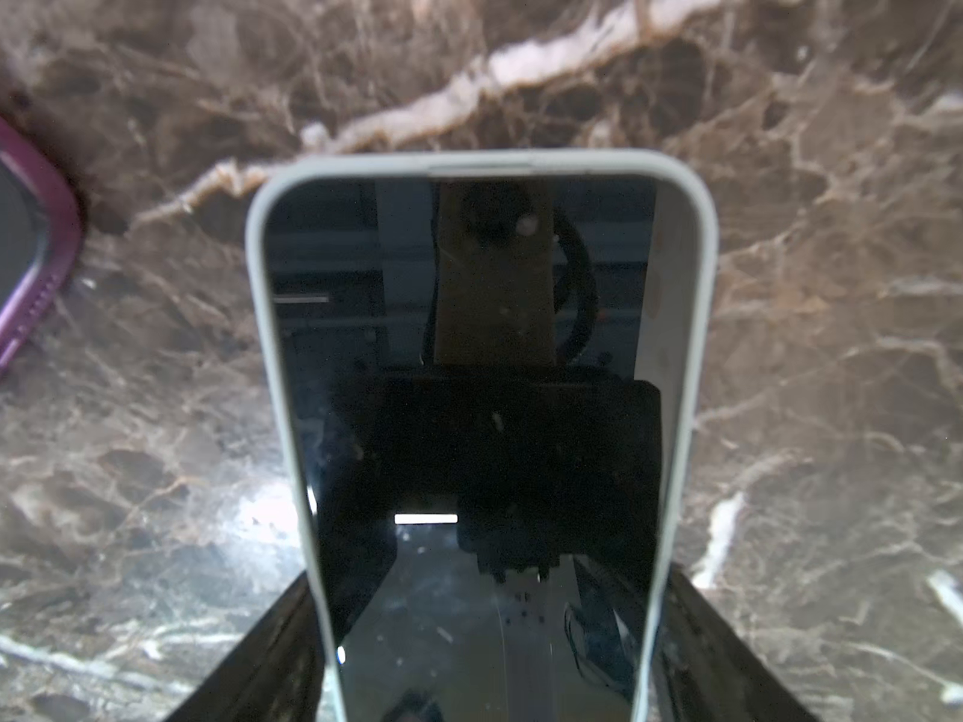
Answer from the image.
Which side of the purple-edged phone at (17, 236) are the gripper jaws on in the image, right or left?
Answer: right
Would the gripper's fingertips need to travel 9.6 inches or less in a straight line to reach the phone case at (17, 309)?
Answer: yes
If we drive the gripper forward 0.9 inches, do the fingertips stop short of the point where they'd be even with the purple-edged phone at (17, 236)?
Answer: no
